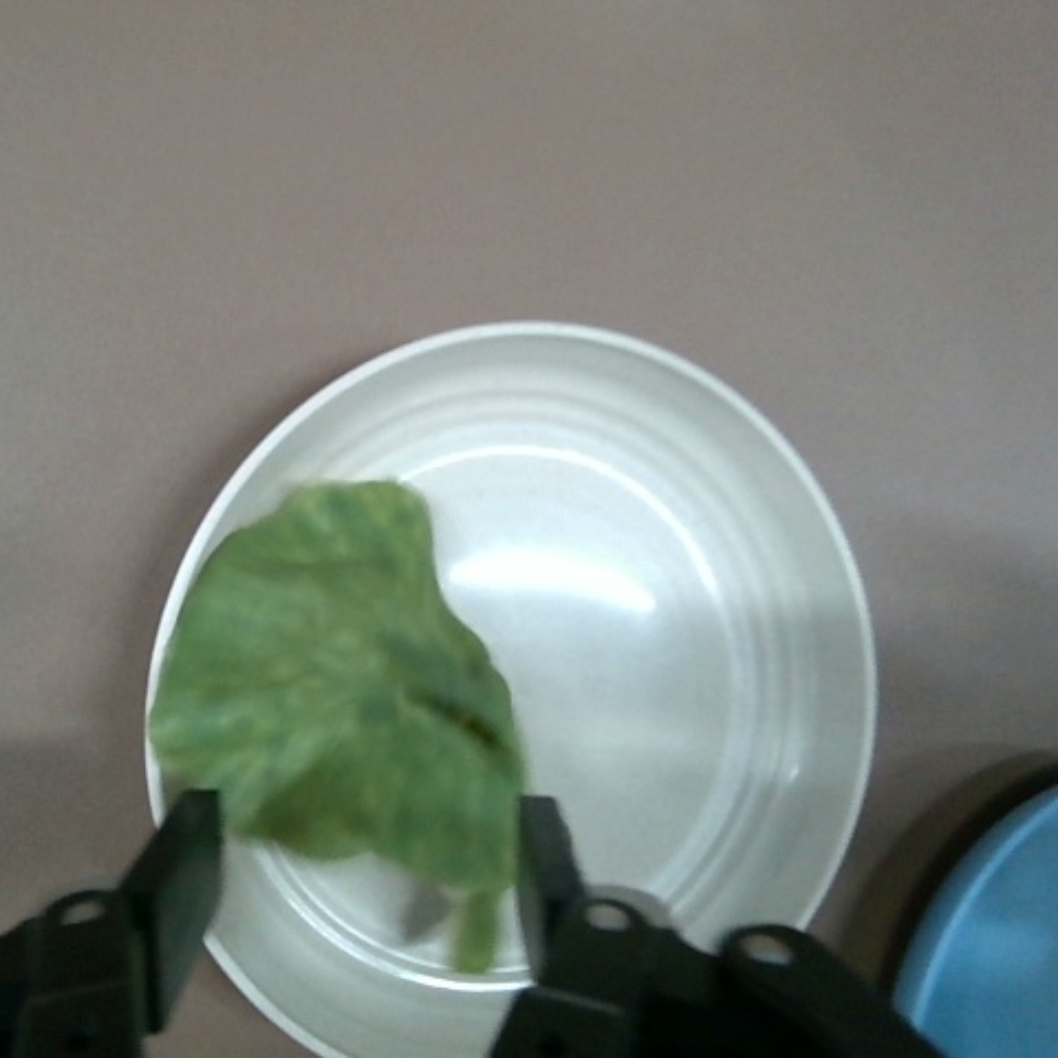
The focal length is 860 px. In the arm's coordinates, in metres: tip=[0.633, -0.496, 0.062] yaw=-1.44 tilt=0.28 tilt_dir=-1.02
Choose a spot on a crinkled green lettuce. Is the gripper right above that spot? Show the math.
Crinkled green lettuce: pixel (336, 704)
Going straight down, the gripper lands at: (342, 817)
Offset right in the image ≈ -0.001 m
Offset up in the image ≈ 0.026 m
Image right, in the arm's axes = (cos(yaw), sin(yaw)) = (cos(-1.44), sin(-1.44)) = (0.130, -0.991)
Image up, in the arm's axes = (-sin(yaw), cos(yaw)) = (0.991, 0.130)
Move = offset right × image right + offset up × image up = -0.001 × (0.130, -0.991) + 0.026 × (0.991, 0.130) = (0.026, 0.004) m
Target = tip + move = (0.633, -0.496) + (0.026, 0.004) = (0.659, -0.492) m
Distance to move = √(0.026² + 0.004²) = 0.026 m
Lined up (within 0.02 m)? 0.026 ≥ 0.02, so no
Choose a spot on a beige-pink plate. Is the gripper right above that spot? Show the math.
Beige-pink plate: pixel (702, 640)
Going straight down, the gripper lands at: (342, 817)
Offset right in the image ≈ 0.109 m
Offset up in the image ≈ 0.033 m
Image right, in the arm's axes = (cos(yaw), sin(yaw)) = (cos(-1.44), sin(-1.44)) = (0.130, -0.991)
Image up, in the arm's axes = (-sin(yaw), cos(yaw)) = (0.991, 0.130)
Move = offset right × image right + offset up × image up = 0.109 × (0.130, -0.991) + 0.033 × (0.991, 0.130) = (0.047, -0.104) m
Target = tip + move = (0.633, -0.496) + (0.047, -0.104) = (0.680, -0.600) m
Distance to move = √(0.047² + (-0.104)²) = 0.114 m
Lined up (within 0.02 m)? 0.114 ≥ 0.02, so no
